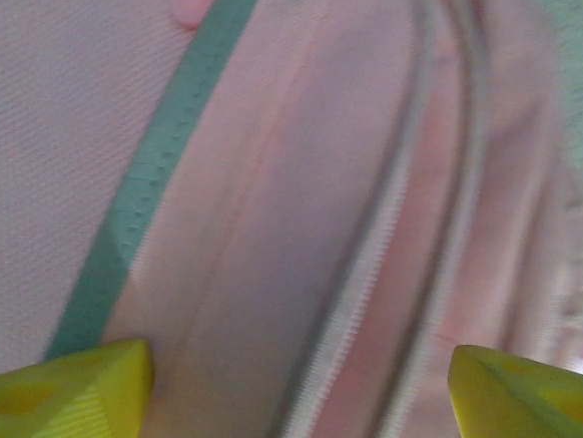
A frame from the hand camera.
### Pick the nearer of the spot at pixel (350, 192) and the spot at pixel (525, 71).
The spot at pixel (350, 192) is nearer the lens.

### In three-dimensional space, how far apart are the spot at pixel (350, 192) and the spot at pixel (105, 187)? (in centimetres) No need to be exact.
It comes to 6 cm.

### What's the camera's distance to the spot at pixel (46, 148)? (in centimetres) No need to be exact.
It's about 10 cm away.

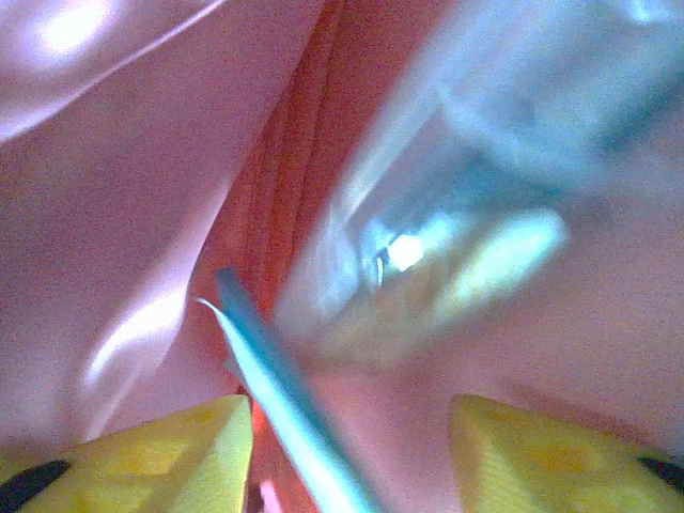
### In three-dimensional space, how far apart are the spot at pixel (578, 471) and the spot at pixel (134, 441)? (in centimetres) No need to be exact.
It comes to 7 cm.

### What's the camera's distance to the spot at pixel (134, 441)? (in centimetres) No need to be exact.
It's about 7 cm away.

